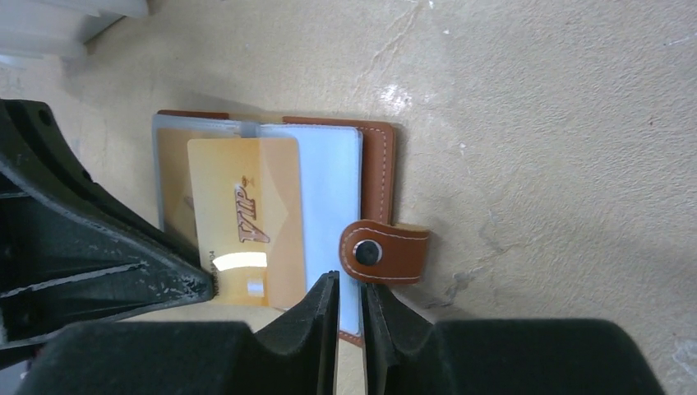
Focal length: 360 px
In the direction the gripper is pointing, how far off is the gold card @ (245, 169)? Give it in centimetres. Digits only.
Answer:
4.4
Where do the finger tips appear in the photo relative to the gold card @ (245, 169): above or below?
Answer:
below
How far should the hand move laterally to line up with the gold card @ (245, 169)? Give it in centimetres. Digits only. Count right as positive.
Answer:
-5.0
